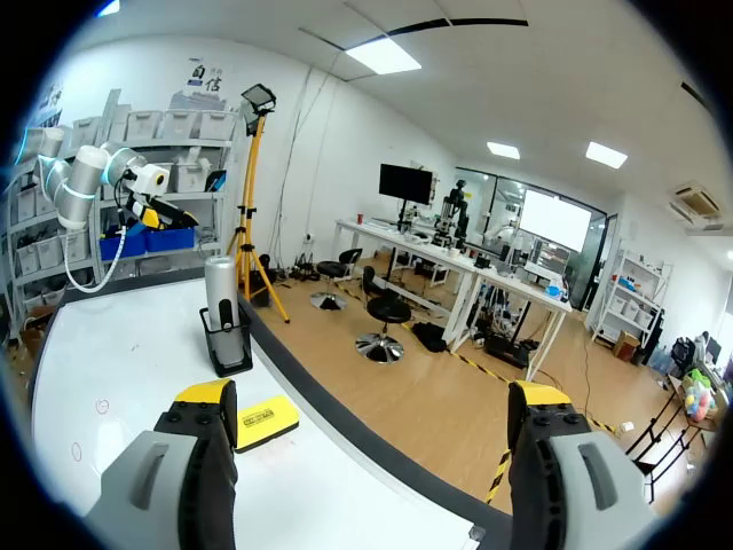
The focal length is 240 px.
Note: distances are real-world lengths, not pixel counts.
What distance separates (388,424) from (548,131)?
12.987 ft

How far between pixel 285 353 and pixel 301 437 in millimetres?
196

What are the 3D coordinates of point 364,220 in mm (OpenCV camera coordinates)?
(-92, -705, 2795)

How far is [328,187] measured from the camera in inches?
116.80

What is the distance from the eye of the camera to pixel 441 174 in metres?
4.95

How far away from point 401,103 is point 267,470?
13.833ft

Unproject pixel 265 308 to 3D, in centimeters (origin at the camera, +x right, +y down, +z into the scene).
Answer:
(-96.6, 25.5, 201.5)

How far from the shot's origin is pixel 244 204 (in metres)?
1.89

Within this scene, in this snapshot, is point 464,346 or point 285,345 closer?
point 285,345

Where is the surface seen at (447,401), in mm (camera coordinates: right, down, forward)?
(480, 779, 1363)

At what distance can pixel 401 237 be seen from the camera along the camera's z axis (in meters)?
2.24

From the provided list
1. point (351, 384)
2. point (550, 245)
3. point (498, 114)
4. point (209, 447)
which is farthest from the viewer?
point (498, 114)

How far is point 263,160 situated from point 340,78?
160.9 centimetres

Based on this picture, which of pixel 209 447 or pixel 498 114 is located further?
pixel 498 114

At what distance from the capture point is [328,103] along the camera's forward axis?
244.5cm

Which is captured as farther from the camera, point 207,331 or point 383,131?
point 383,131

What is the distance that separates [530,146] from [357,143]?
2.96 meters

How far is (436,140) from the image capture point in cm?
442.2

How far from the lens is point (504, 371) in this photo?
1.73 metres

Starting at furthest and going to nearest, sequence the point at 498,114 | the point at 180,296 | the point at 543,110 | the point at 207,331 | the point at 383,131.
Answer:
1. the point at 383,131
2. the point at 498,114
3. the point at 543,110
4. the point at 180,296
5. the point at 207,331

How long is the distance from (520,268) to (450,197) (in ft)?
7.07

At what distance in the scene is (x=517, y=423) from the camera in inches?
2.65

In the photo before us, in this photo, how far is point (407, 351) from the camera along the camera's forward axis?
1839 mm
